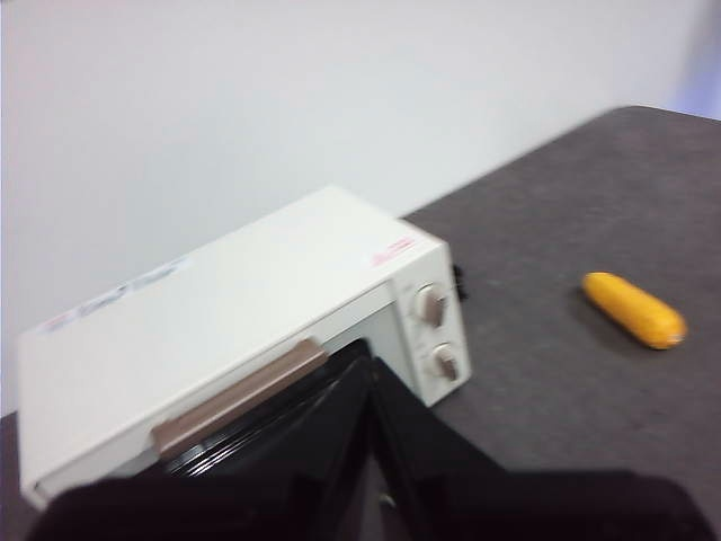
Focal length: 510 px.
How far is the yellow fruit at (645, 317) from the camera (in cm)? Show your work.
Actual size ≈ 13.2 cm
Edges: (587, 275), (679, 341)
Size in the image = √((679 - 587)² + (341 - 275)²) = 113 px
Distance from the camera = focal length · actual size / size in the image = 510 · 13.2 / 113 = 59.6 cm
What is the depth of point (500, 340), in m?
0.620
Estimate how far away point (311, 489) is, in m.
0.066
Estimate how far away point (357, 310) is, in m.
0.427
